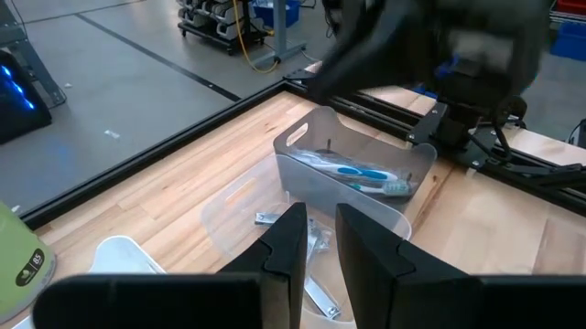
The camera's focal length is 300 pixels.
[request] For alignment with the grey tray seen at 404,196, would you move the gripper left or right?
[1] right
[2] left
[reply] [1]
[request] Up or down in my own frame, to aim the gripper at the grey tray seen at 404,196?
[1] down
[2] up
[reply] [1]
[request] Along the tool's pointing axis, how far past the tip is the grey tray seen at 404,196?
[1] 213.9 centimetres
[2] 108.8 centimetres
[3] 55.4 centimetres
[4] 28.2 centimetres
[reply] [4]
